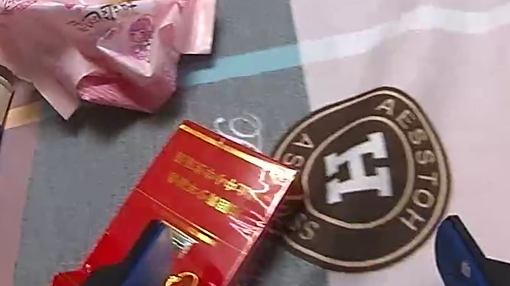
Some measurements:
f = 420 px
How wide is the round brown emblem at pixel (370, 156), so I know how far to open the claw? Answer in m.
Roughly 0.062 m

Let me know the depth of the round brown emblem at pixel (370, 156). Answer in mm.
Roughly 166 mm

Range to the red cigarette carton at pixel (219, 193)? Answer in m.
Roughly 0.147 m

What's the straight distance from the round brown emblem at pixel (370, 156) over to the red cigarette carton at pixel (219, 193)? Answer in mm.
Roughly 61 mm

